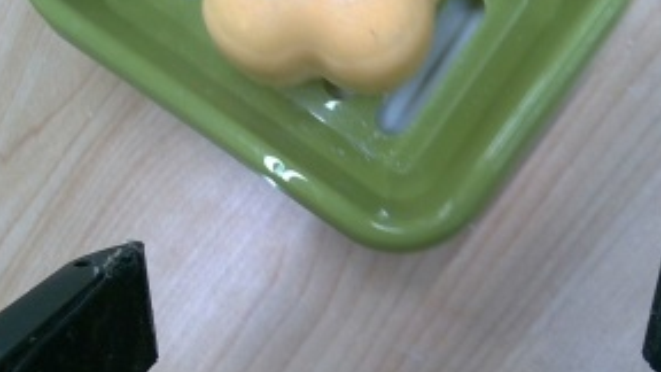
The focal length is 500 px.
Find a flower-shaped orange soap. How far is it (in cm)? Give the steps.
Pixel: (340, 28)
Edges: (210, 34), (432, 34)
Apparent span = 432 − 210 = 222 px
Physical span ≈ 4.8 cm
Distance from the camera = focal length × physical span / apparent span = 500 × 4.8 / 222 = 10.8 cm
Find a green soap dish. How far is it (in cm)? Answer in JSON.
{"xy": [398, 184], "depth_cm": 13.3}
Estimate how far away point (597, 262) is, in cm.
14.5
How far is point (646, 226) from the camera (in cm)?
14.1
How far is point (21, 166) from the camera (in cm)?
16.4
